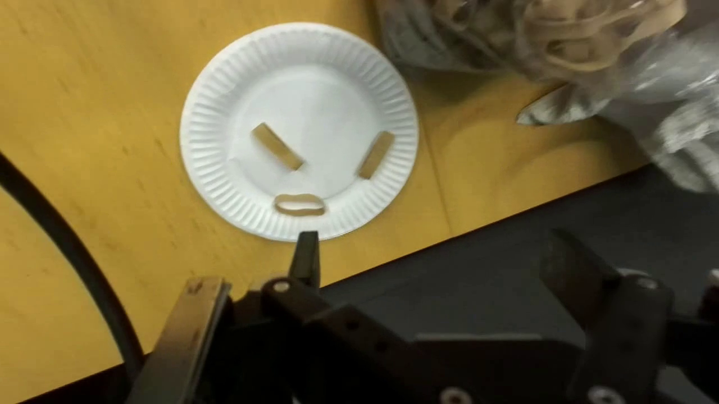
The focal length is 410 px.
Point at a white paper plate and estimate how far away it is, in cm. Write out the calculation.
Location: (298, 77)
Opposite edges: (180, 140), (417, 123)
Span in the image = sqrt((417 - 180)**2 + (140 - 123)**2) = 238 px
Actual span ~ 22.4 cm
Depth = focal length * actual span / span in the image = 410 * 22.4 / 238 = 38.6 cm
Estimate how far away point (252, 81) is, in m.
0.369
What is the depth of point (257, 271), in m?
0.481
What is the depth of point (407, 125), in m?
0.408
